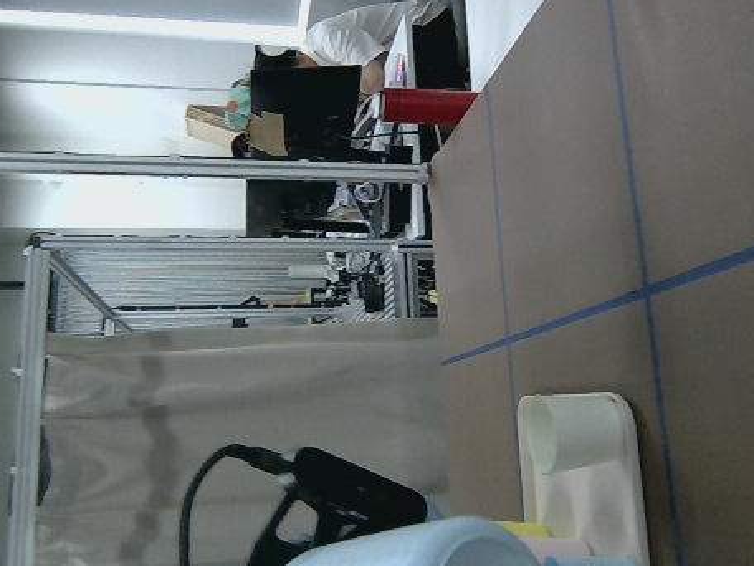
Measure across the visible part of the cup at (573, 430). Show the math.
Actual size ~ 7.2 cm
Endpoints: (567, 394), (580, 466)
Size in pixels = sqrt((580 - 567)**2 + (466 - 394)**2) = 73 px
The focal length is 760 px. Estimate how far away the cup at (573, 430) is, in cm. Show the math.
Depth = focal length * actual size / size in pixels = 760 * 7.2 / 73 = 75.0 cm
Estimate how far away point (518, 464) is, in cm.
106.5
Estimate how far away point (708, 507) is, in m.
0.62
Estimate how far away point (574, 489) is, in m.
0.88
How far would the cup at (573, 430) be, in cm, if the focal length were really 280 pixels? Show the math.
Depth = focal length * actual size / size in pixels = 280 * 7.2 / 73 = 27.6 cm
